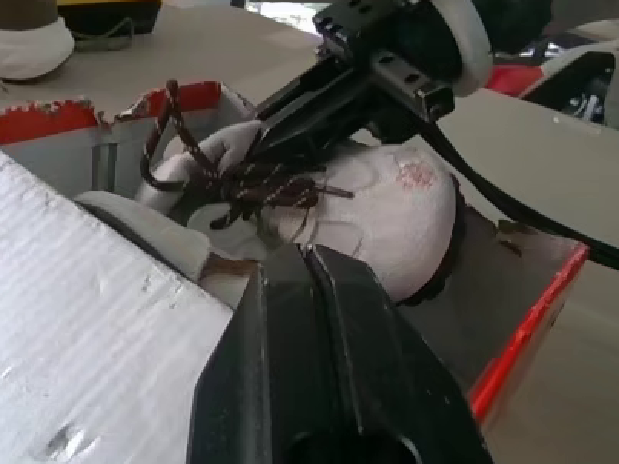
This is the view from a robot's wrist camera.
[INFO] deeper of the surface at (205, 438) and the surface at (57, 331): the surface at (57, 331)
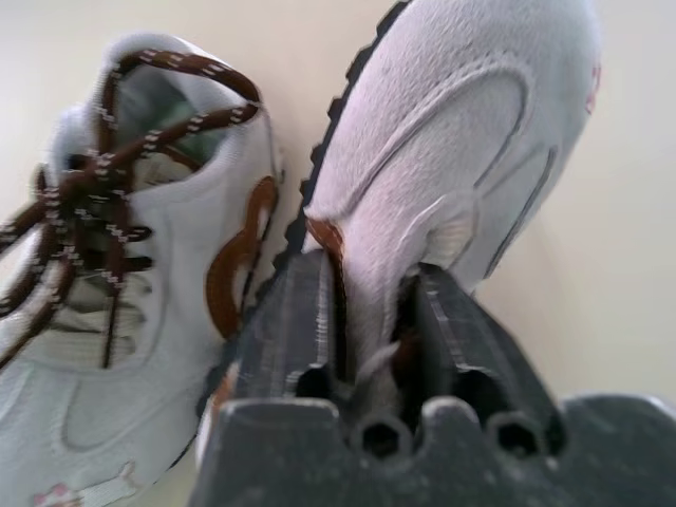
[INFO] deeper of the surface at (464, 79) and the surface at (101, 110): the surface at (101, 110)
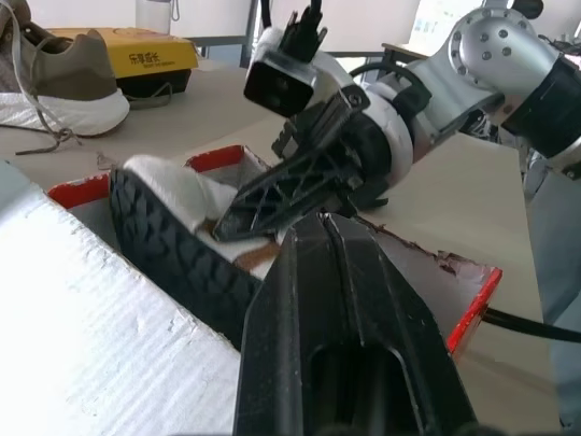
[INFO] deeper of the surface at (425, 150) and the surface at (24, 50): the surface at (24, 50)
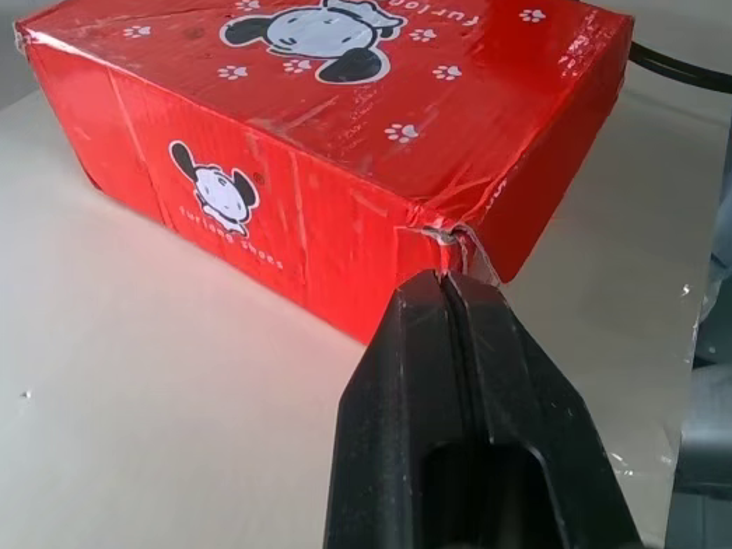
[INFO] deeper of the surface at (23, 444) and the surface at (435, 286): the surface at (23, 444)
